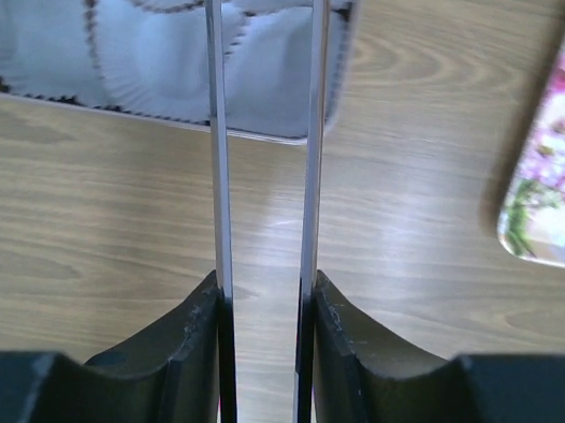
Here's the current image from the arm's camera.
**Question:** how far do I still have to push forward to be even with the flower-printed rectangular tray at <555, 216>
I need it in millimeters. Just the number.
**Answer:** 103

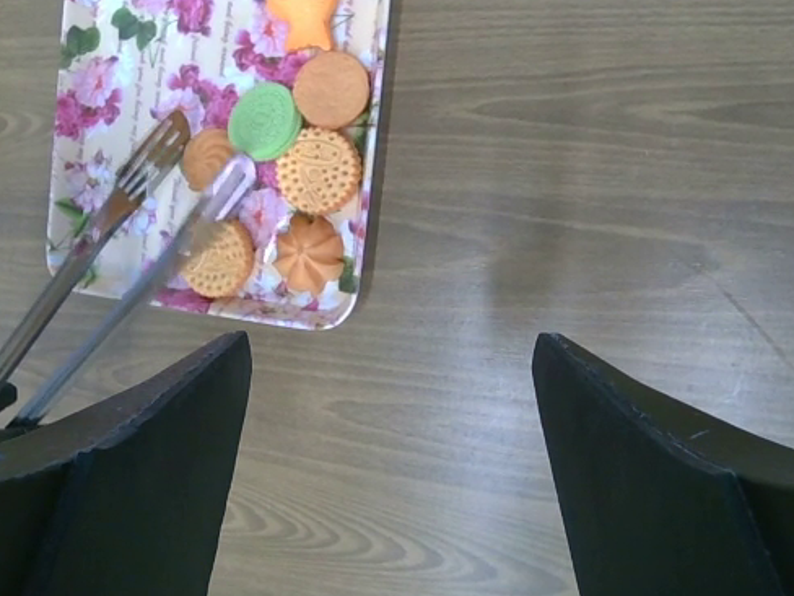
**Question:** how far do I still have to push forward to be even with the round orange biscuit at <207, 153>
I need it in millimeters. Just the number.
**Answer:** 204

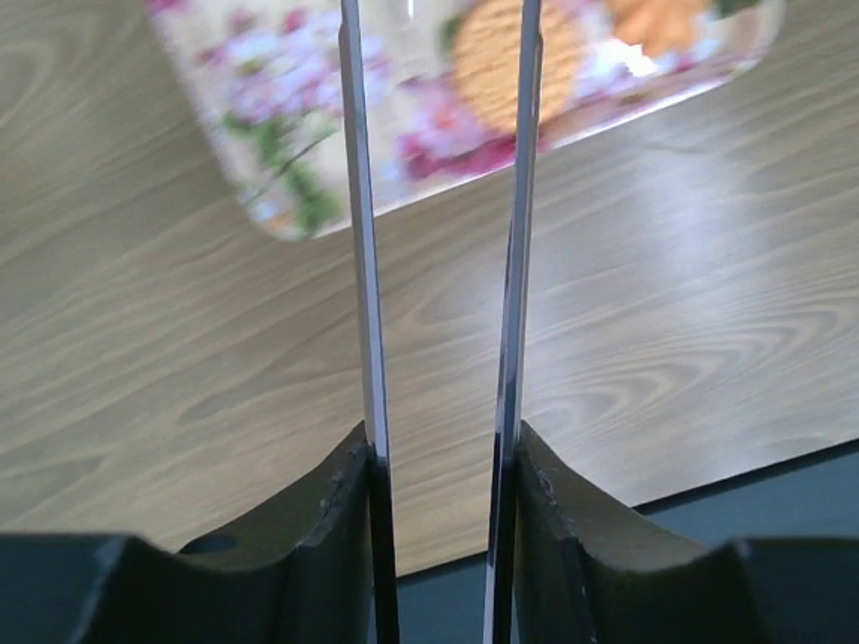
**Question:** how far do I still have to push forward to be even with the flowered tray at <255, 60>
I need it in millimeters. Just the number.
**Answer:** 157

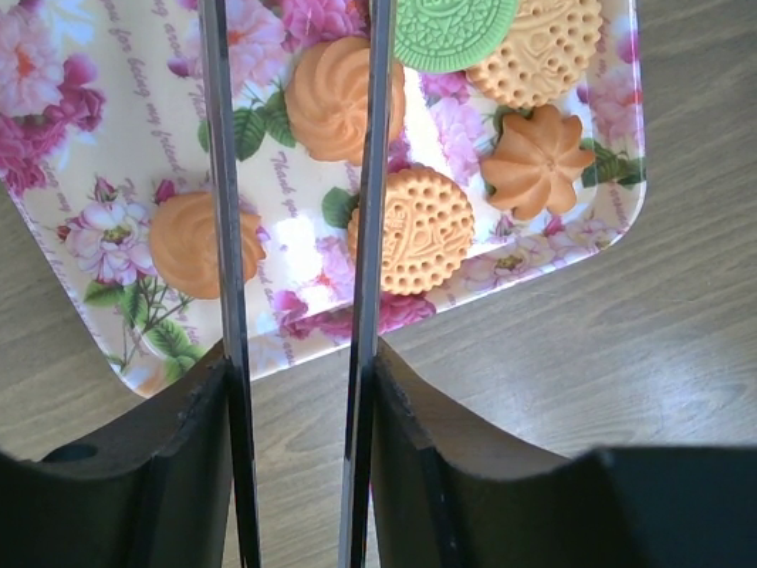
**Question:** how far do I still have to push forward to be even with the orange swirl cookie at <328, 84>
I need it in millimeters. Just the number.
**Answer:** 82

